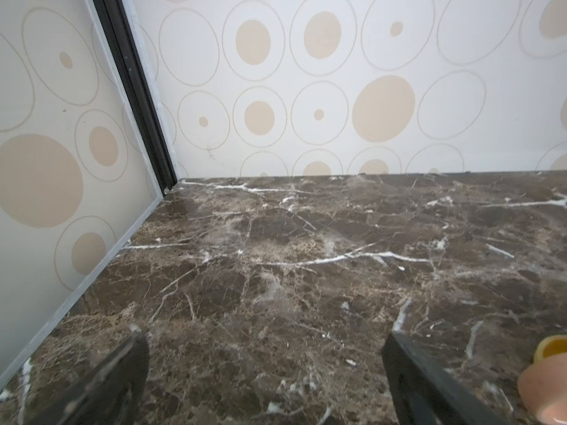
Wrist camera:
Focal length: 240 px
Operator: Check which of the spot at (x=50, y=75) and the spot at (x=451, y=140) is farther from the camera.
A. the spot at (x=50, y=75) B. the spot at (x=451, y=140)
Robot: B
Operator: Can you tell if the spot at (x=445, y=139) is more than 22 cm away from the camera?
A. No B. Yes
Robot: B
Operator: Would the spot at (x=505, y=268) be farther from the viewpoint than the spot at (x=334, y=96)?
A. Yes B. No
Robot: B
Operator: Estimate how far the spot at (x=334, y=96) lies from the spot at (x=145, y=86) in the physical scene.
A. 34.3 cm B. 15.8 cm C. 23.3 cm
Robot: A
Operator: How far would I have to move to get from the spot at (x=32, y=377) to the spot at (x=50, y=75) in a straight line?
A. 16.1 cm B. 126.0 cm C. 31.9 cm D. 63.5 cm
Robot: C
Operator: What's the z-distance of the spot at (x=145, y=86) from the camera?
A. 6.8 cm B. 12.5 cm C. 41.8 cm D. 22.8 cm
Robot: C
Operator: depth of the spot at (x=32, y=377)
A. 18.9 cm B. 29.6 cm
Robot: A
